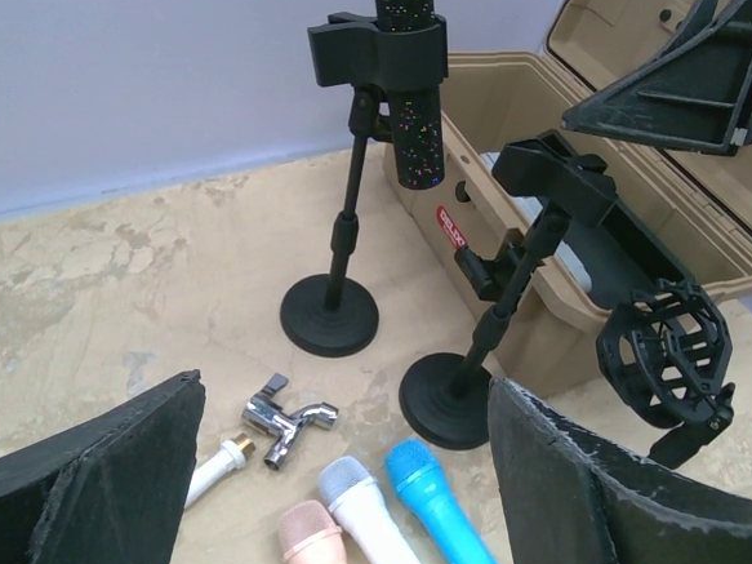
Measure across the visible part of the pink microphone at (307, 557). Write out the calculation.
Real size ≈ 4.3 cm
Endpoints: (288, 563), (343, 548)
Size in the image = √((343 - 288)² + (563 - 548)²) = 57 px
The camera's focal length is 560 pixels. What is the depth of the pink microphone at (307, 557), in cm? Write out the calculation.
Distance from the camera = focal length · real size / size in the image = 560 · 4.3 / 57 = 42.2 cm
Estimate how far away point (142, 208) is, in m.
0.685
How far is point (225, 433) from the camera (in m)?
0.514
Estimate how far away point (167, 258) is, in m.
0.638
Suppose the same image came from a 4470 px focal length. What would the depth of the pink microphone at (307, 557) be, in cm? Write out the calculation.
Distance from the camera = focal length · real size / size in the image = 4470 · 4.3 / 57 = 337.2 cm
